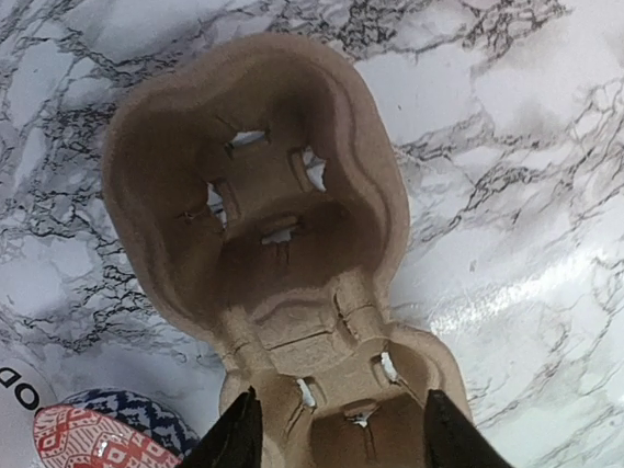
The forward distance from the fingertips along the gripper's axis to the brown pulp cup carrier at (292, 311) is 1.6 inches.
As shown by the wrist cam, the gripper reaches the red bowl at (77, 440) in aim by moving down.
To line up with the brown pulp cup carrier, the gripper must shift left.
Moving straight along its axis, the tool tip reaches the level of the red bowl at (77, 440) after 1.1 inches.
